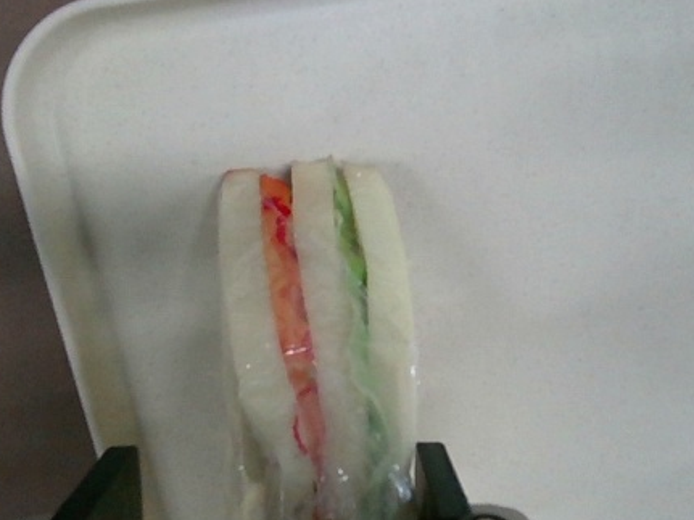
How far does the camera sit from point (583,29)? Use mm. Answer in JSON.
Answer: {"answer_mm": 195}
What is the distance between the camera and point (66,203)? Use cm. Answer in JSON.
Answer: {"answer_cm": 18.9}
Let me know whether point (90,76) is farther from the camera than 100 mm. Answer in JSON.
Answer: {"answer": true}
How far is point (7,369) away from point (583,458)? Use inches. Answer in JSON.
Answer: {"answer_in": 7.8}
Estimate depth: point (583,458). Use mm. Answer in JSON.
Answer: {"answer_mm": 224}
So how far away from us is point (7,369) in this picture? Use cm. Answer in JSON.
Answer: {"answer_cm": 20.1}
